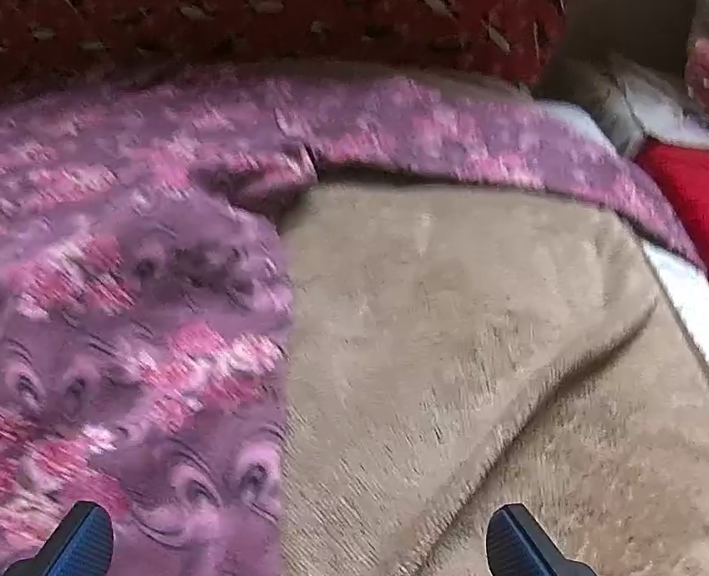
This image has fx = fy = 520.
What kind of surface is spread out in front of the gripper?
The gripper is facing a surface covered with soft fabrics, much like a made-up bed.
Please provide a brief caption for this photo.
Gripper above soft, layered bedding
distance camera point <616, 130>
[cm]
approx. 61.7 cm
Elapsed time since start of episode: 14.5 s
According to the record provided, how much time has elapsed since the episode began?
14.5 seconds
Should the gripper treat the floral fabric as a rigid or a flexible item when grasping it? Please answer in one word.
Flexible
